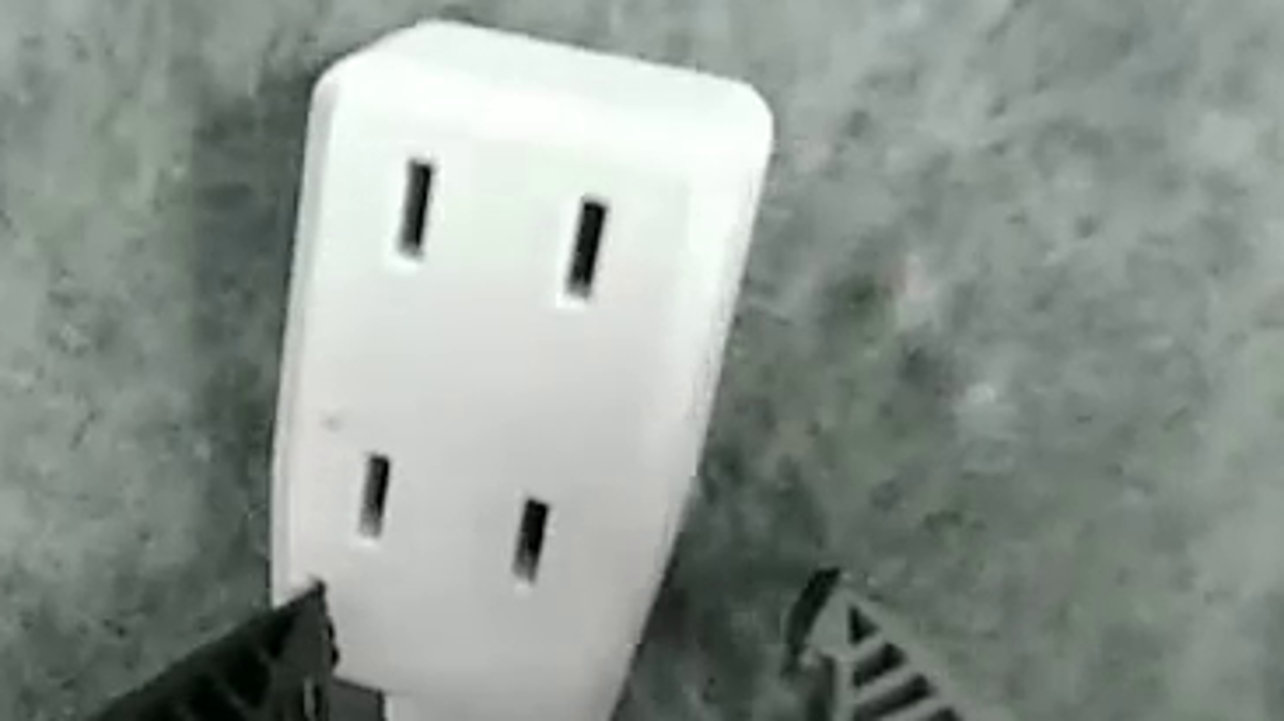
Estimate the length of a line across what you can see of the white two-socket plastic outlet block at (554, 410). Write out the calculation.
Physical size: about 3.2 cm
Edge pixels: (280, 354), (705, 441)
Size in the image = sqrt((705 - 280)^2 + (441 - 354)^2) = 434 px
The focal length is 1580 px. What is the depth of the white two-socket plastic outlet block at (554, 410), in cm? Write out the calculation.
Distance from the camera = focal length * physical size / size in the image = 1580 * 3.2 / 434 = 11.6 cm
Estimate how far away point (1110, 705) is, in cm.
12.9
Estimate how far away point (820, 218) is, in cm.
12.1
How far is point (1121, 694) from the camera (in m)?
0.128
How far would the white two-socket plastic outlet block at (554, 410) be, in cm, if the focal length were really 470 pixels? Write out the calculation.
Distance from the camera = focal length * physical size / size in the image = 470 * 3.2 / 434 = 3.5 cm
